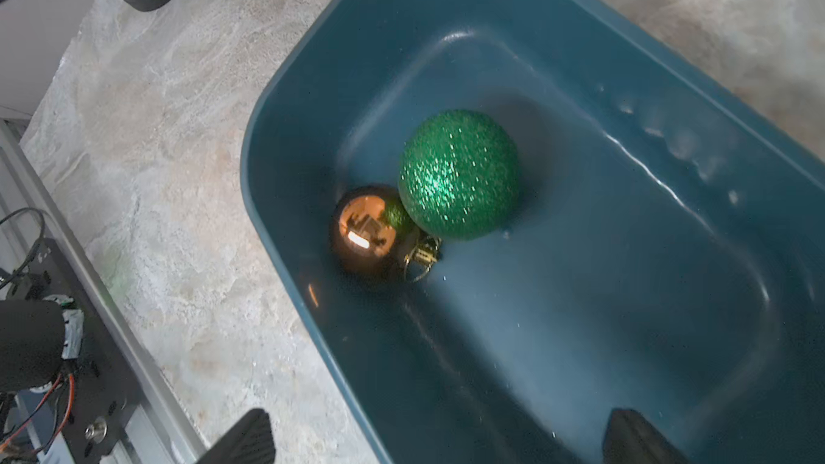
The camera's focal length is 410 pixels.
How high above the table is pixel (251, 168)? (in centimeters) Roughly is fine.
6
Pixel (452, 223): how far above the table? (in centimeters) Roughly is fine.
5
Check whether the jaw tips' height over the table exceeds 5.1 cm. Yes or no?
Yes
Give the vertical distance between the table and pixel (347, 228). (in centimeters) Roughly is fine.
4
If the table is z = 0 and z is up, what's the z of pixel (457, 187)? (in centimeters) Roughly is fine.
5
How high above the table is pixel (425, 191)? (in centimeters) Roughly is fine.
5
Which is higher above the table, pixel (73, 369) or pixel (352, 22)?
pixel (352, 22)
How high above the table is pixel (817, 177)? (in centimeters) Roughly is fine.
7
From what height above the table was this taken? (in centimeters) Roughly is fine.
21
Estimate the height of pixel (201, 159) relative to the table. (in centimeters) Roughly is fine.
0
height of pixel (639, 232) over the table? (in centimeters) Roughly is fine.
0
